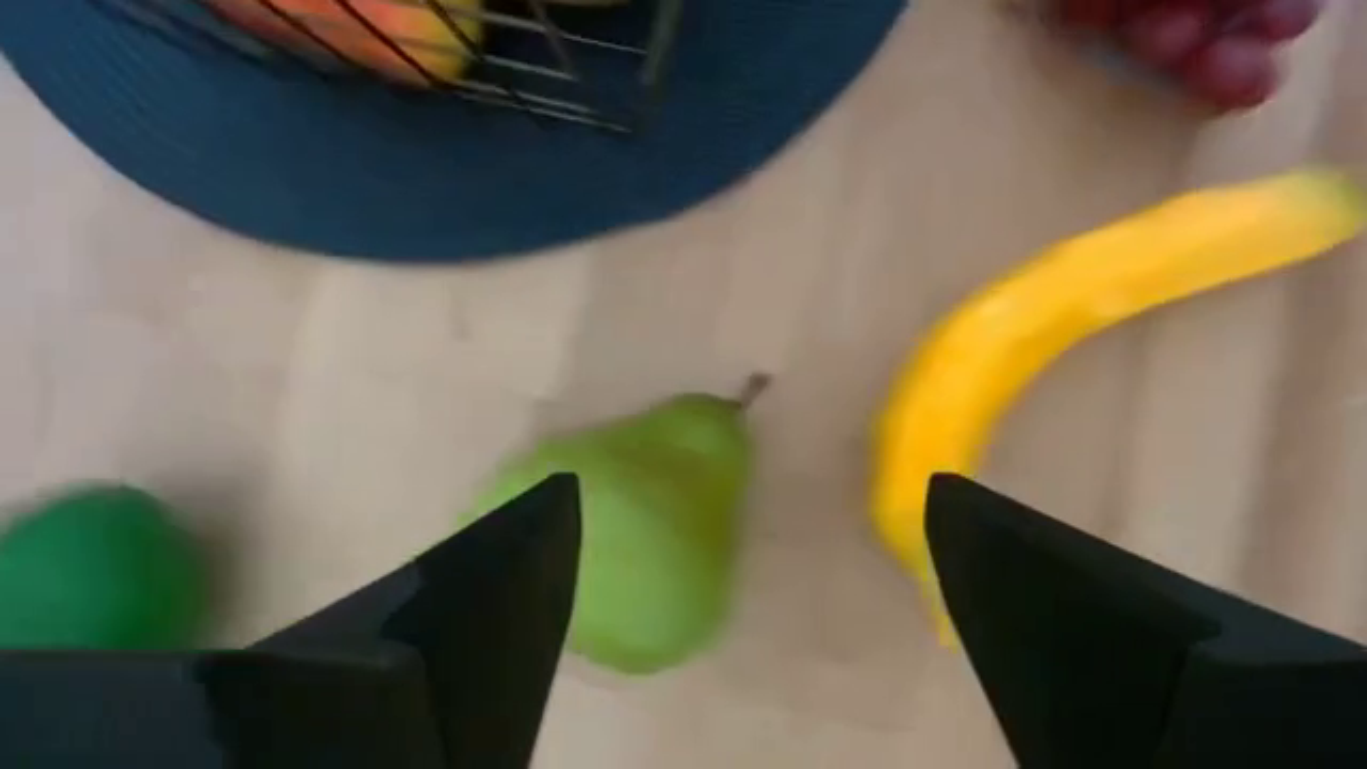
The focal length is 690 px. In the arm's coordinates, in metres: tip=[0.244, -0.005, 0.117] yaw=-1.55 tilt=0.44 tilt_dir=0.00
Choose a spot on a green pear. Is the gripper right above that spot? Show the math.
Green pear: pixel (635, 524)
Spot straight below the gripper: (723, 487)
Offset right in the picture ≈ -0.024 m
Offset up in the picture ≈ -0.008 m
Picture right, in the arm's axes = (cos(yaw), sin(yaw)) = (cos(-1.55), sin(-1.55)) = (0.021, -1.000)
Picture up, in the arm's axes = (-sin(yaw), cos(yaw)) = (1.000, 0.021)
Move = offset right × picture right + offset up × picture up = -0.024 × (0.021, -1.000) + (-0.008) × (1.000, 0.021) = (-0.009, 0.024) m
Target = tip + move = (0.244, -0.005) + (-0.009, 0.024) = (0.235, 0.019) m
Length of the move = √((-0.009)² + 0.024²) = 0.026 m
Lined up (within 0.02 m)? 0.026 ≥ 0.02, so no
